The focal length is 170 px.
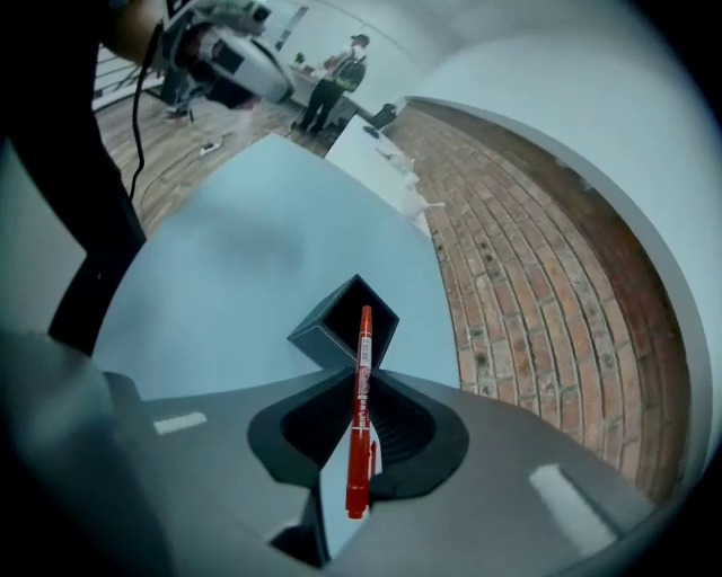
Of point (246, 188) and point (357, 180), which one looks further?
point (357, 180)

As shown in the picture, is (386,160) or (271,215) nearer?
(271,215)

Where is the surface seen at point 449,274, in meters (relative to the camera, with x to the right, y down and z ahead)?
(0.337, -0.039, 0.638)

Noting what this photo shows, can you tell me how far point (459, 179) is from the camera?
75.1cm

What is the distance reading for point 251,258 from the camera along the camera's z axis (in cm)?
23.2

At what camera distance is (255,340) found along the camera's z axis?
7.66 inches

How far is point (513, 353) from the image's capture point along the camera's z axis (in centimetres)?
36.0

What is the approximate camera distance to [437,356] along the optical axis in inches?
16.98

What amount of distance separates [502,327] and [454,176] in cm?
82.7

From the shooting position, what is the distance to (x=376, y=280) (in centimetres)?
39.5

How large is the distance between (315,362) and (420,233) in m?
0.665

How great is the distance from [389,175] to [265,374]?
3.236ft

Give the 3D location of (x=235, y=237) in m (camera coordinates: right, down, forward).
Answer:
(-0.206, -0.074, 0.226)

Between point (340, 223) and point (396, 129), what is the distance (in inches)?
111.82

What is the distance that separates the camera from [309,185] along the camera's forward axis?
39.0 cm

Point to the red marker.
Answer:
(359, 405)

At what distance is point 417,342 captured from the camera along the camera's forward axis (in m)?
0.402

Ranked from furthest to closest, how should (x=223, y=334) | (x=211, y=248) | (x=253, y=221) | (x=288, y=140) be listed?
(x=288, y=140) > (x=253, y=221) > (x=211, y=248) > (x=223, y=334)
